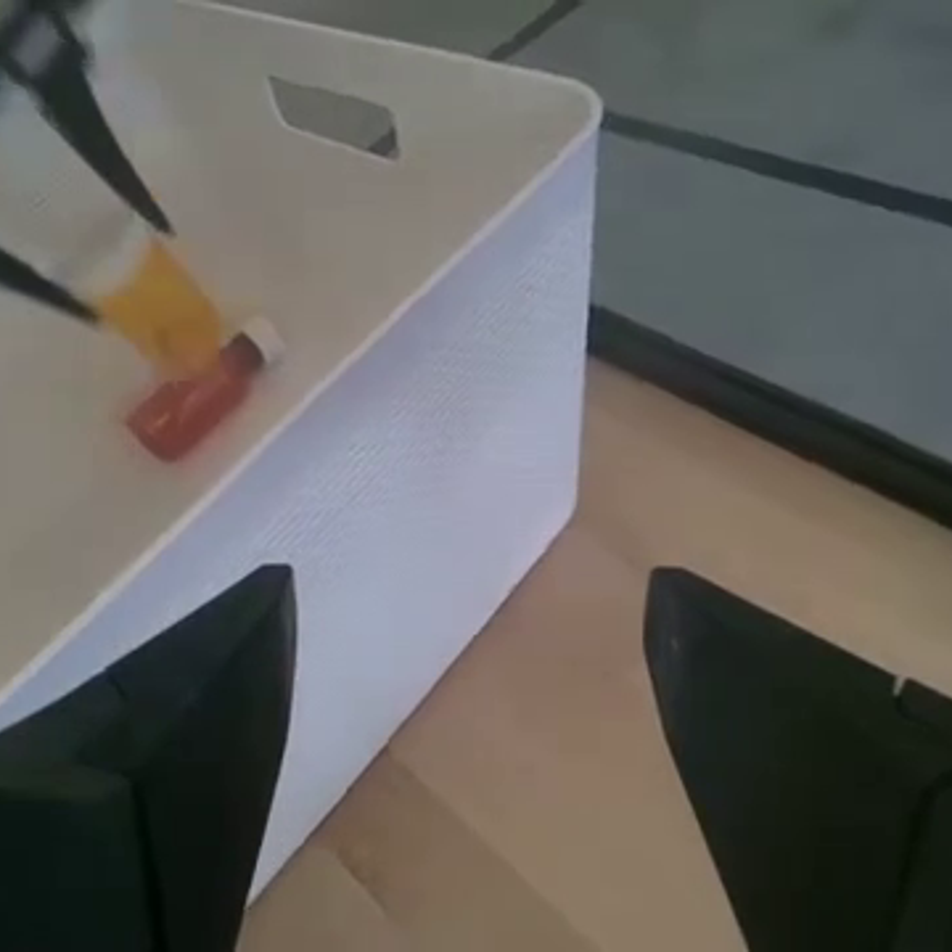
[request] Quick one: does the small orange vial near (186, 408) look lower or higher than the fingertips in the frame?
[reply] higher
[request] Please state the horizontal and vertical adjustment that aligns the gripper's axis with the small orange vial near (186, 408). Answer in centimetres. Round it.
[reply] left by 13 and down by 8
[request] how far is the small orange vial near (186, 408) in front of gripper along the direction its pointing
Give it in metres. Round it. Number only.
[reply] 0.39
